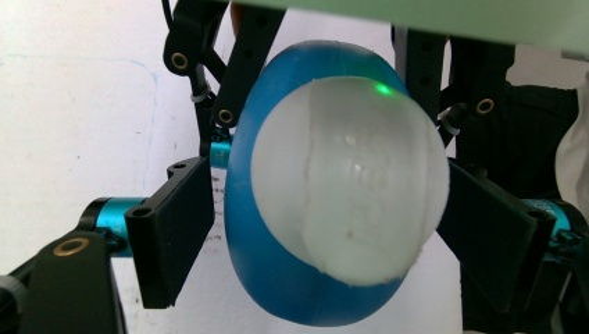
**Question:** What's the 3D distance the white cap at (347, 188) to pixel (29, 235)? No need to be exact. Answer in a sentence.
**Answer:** The real-world distance between the white cap at (347, 188) and pixel (29, 235) is approximately 34 centimeters.

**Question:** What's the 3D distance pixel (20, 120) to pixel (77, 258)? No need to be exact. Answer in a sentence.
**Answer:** The real-world distance between pixel (20, 120) and pixel (77, 258) is approximately 33 centimeters.

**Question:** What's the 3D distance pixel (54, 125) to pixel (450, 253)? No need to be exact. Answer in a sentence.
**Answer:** The real-world distance between pixel (54, 125) and pixel (450, 253) is approximately 40 centimeters.

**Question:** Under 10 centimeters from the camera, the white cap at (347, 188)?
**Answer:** yes

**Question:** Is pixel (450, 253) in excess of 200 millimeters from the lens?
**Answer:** yes

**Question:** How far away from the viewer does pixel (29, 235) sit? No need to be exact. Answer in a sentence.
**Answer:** The camera is separated from pixel (29, 235) by 27 centimeters.

